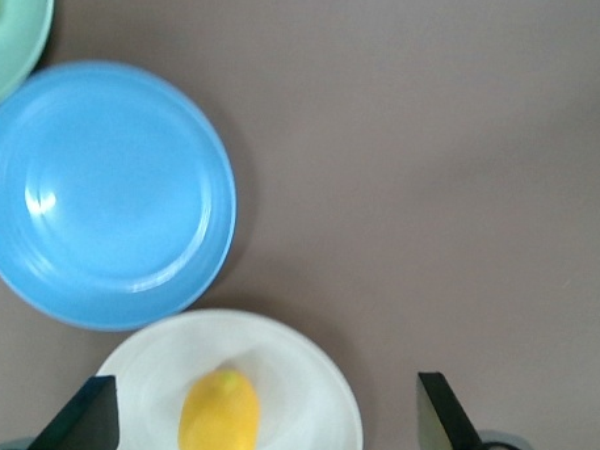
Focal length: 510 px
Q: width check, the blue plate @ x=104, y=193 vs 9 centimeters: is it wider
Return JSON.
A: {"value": true}
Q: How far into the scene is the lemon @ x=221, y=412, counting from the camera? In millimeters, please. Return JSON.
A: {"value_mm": 361}
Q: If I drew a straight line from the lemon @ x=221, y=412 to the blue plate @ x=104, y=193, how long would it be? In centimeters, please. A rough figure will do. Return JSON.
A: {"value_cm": 18}
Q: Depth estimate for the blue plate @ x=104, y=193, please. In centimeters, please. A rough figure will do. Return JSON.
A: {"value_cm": 39}
